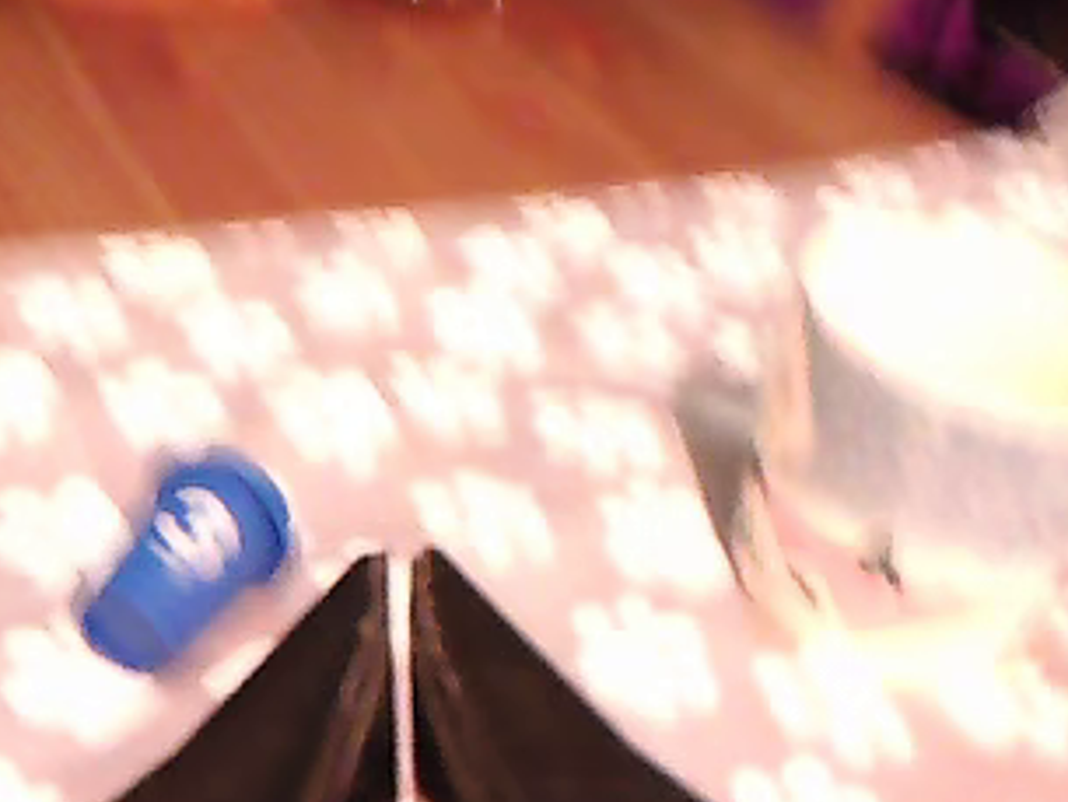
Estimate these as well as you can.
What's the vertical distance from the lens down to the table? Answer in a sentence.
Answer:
The camera is at 23cm.
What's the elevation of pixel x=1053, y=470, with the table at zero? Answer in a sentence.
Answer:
It's 6cm up.
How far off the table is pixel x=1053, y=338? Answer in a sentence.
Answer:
Its height is 6cm.
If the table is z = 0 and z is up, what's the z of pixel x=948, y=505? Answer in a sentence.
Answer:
Its height is 5cm.
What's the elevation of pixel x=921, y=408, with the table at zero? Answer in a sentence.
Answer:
Its height is 7cm.
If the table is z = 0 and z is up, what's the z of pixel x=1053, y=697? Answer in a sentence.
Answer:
Its height is 0cm.
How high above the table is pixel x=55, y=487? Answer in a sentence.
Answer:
Its height is 0cm.
